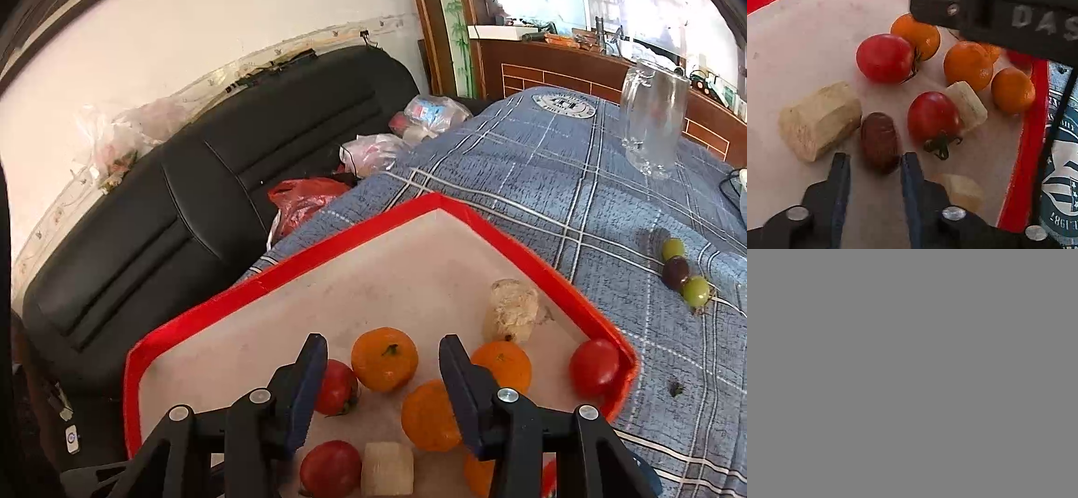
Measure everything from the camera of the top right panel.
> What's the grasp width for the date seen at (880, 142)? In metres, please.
0.020 m.
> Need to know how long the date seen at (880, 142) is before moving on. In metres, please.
0.031 m.
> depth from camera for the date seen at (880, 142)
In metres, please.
0.128 m.
